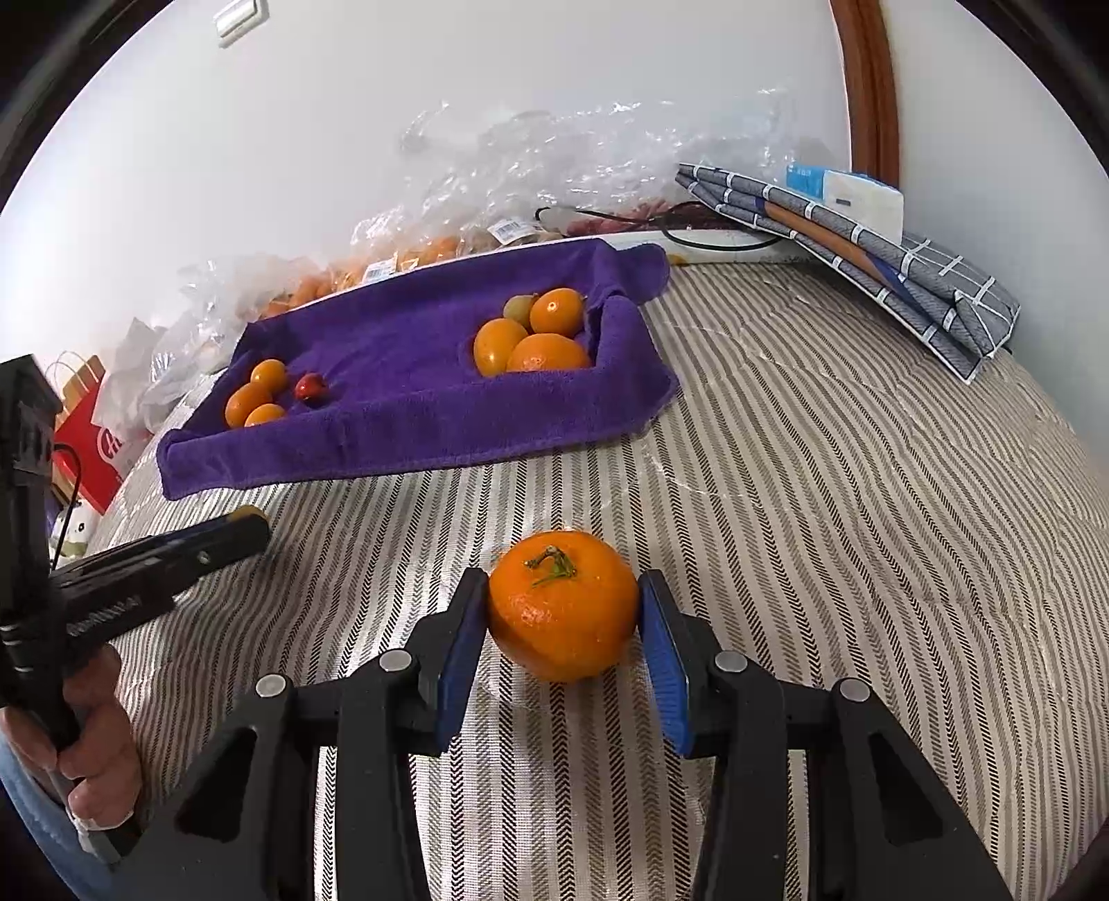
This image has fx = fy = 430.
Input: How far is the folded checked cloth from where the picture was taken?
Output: 20.9cm
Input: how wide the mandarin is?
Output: 3.8cm
